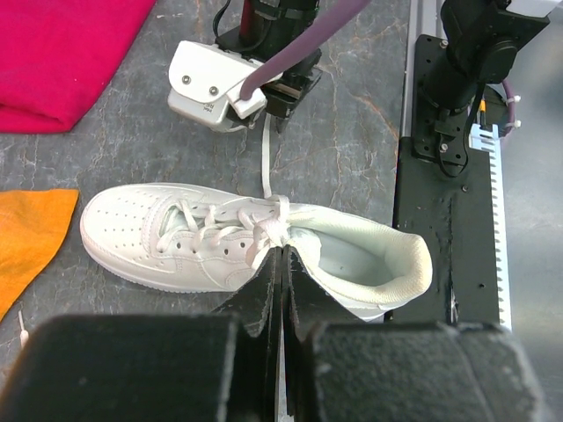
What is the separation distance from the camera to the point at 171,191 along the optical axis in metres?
0.289

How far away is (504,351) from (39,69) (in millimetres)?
455

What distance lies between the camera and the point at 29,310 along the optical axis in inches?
11.47

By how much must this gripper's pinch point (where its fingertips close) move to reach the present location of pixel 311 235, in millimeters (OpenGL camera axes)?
(22, 1, -123)

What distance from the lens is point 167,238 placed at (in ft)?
0.835

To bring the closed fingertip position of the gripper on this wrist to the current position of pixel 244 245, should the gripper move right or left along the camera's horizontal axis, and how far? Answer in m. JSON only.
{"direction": "left", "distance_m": 0.027}

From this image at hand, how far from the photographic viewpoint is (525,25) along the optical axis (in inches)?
11.98

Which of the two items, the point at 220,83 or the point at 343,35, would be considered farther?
the point at 343,35

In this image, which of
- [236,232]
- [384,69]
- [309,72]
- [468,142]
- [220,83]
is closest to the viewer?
[220,83]

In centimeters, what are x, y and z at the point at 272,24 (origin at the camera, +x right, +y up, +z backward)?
(-1.1, 13.8, -25.2)

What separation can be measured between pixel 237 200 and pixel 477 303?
0.264 metres

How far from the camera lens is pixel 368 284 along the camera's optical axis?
30.2cm

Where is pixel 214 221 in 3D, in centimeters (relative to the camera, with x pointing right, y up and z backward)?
(-5.4, -0.7, -25.8)

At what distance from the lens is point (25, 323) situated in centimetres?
28.7

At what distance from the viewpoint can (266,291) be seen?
0.096m

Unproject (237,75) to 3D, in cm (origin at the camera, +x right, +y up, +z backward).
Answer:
(-3.1, 8.7, -21.7)

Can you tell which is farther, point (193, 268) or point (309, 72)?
point (309, 72)

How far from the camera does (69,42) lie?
37.7 centimetres

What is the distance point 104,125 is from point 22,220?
0.126 metres

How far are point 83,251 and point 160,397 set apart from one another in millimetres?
337

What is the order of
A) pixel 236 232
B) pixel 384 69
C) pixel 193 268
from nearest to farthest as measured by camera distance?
1. pixel 236 232
2. pixel 193 268
3. pixel 384 69

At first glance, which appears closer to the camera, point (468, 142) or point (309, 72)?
point (309, 72)

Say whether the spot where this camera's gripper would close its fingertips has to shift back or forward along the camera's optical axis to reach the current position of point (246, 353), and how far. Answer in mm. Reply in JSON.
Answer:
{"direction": "back", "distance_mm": 107}

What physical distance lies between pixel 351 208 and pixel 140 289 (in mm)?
224

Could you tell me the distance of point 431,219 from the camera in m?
0.379

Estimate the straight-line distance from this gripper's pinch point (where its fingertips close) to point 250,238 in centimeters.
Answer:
9.1

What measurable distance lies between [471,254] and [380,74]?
0.252 metres
